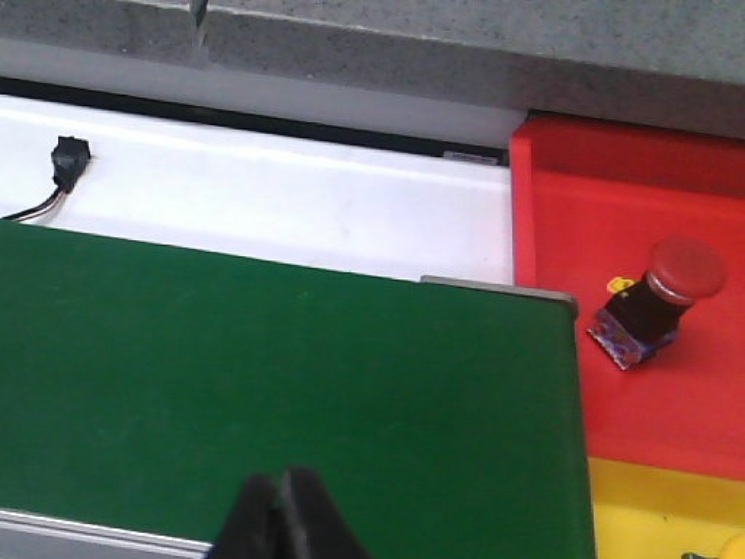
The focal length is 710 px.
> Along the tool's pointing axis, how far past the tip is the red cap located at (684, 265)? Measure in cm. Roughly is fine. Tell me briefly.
25 centimetres or so.
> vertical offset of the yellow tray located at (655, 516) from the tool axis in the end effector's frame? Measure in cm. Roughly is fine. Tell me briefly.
Shift 14 centimetres down.
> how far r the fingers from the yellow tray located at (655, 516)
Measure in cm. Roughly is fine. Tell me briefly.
I'd put it at 32 centimetres.
